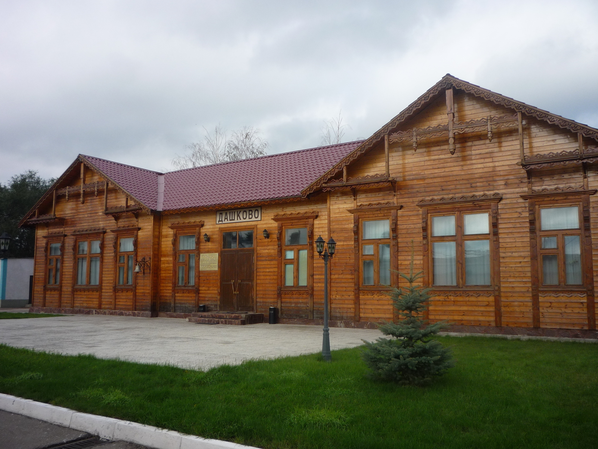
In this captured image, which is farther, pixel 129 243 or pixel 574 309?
pixel 129 243

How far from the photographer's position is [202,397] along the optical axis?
654 centimetres

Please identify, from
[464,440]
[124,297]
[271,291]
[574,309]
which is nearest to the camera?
[464,440]

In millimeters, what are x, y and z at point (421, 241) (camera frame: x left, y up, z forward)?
(-3639, -493, 14711)

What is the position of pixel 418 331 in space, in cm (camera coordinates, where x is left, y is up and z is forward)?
(-165, -148, 686)

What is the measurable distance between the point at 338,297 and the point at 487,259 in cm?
484

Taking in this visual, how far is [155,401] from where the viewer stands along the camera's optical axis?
6520 mm

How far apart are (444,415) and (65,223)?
23.2 metres

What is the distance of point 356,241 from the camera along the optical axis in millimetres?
15914

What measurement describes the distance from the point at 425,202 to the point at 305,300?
5.43 meters

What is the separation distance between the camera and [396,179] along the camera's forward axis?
15.3m

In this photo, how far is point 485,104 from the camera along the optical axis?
14.2m

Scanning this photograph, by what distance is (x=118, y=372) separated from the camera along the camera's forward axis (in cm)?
809

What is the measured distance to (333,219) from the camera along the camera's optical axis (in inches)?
650

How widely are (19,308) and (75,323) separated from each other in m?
14.1

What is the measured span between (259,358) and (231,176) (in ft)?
43.8

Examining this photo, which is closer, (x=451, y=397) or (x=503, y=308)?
(x=451, y=397)

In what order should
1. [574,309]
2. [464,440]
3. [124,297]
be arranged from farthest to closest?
[124,297], [574,309], [464,440]

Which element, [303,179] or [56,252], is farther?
[56,252]

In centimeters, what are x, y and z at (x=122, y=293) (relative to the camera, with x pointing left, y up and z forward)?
(779, -306, 2189)

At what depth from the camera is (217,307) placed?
1942cm

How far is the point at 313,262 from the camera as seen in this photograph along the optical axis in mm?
17062

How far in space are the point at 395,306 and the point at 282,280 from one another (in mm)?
10753
